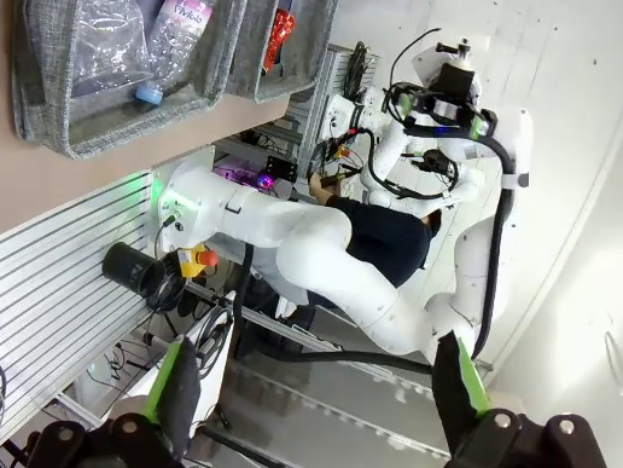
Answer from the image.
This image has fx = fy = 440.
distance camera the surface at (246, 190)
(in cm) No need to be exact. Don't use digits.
Ninety centimetres.
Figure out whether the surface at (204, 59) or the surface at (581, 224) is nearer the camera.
The surface at (204, 59).
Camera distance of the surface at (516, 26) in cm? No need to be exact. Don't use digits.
Two hundred ninety centimetres.
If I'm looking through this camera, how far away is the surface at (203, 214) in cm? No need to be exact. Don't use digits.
Eighty-nine centimetres.
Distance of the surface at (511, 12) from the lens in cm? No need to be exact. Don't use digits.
Two hundred eighty-eight centimetres.
